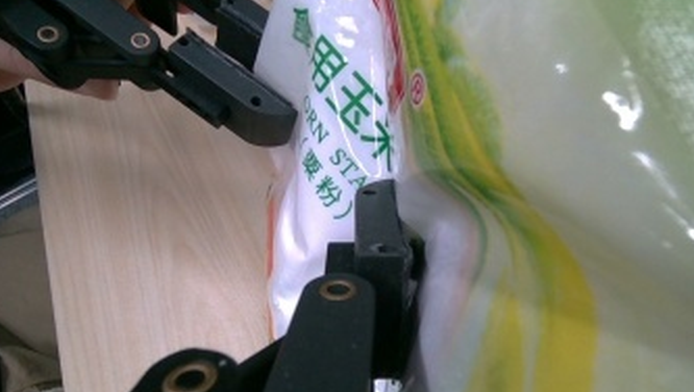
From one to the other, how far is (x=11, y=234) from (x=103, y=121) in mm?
153

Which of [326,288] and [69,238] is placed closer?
[326,288]

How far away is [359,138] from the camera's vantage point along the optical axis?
0.112 m

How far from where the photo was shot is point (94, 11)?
5.19 inches

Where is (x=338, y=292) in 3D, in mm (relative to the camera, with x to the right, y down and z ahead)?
(-1, 15, 72)

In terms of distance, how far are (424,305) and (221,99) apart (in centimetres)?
9.0

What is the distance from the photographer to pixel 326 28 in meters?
0.110

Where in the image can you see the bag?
(588, 192)

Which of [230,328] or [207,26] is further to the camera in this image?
[207,26]

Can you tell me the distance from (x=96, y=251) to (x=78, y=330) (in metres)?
0.042

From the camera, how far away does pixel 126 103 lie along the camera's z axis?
0.993 feet

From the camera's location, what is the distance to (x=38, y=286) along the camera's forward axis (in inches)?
13.42

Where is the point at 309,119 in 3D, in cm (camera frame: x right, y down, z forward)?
(-1.0, -2.0, 11.9)

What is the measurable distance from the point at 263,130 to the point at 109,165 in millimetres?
181

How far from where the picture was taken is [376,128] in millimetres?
109

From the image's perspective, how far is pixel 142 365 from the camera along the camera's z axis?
8.08 inches

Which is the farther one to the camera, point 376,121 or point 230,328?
point 230,328

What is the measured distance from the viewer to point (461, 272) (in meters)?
0.073
